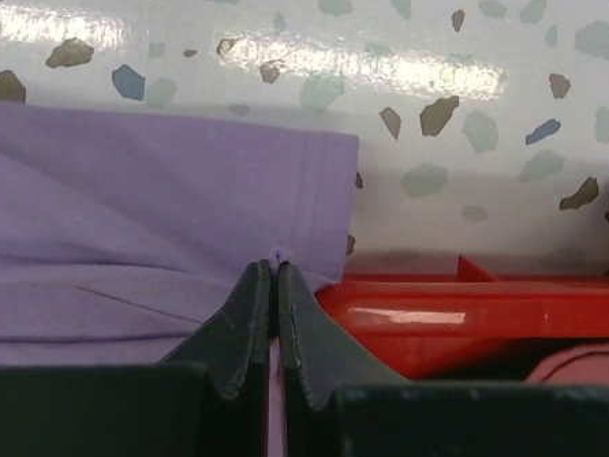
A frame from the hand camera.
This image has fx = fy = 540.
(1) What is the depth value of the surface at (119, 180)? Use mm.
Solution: It's roughly 216mm from the lens.
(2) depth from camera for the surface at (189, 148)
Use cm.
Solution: It's about 21.5cm away.
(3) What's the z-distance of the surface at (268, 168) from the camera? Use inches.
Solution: It's roughly 8.6in from the lens.
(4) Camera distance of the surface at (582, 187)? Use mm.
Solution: Around 237mm.
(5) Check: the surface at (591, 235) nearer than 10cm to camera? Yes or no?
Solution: No
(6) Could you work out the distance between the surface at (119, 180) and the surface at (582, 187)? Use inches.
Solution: Around 7.8in.
